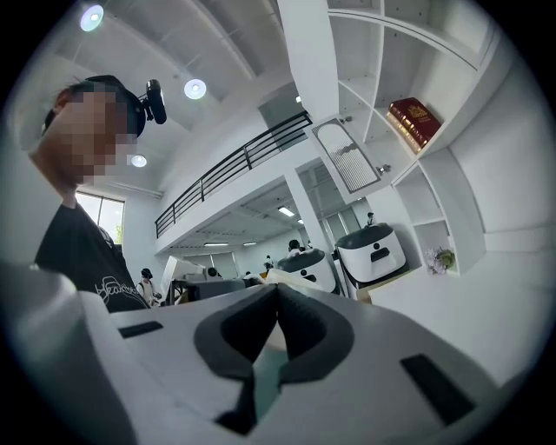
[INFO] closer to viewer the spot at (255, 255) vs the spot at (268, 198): spot at (268, 198)
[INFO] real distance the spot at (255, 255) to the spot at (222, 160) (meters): 4.58
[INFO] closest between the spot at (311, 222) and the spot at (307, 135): spot at (307, 135)
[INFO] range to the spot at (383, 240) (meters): 0.88
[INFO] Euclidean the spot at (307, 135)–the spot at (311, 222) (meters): 1.27
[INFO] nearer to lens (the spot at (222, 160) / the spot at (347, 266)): spot at (347, 266)
